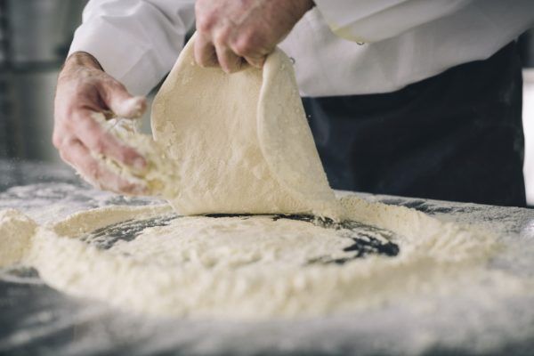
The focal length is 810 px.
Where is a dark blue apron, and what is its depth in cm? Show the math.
Location: (431, 135)
Opposite edges: (317, 146), (521, 126)
Size in pixels = √((521 - 317)² + (146 - 126)²) = 205 px
Real size ≈ 28.0 cm
Distance from the camera = focal length × real size / size in pixels = 810 × 28.0 / 205 = 110.6 cm
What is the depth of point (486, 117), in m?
1.087
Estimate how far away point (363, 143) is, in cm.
113.5
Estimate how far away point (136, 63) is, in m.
1.082
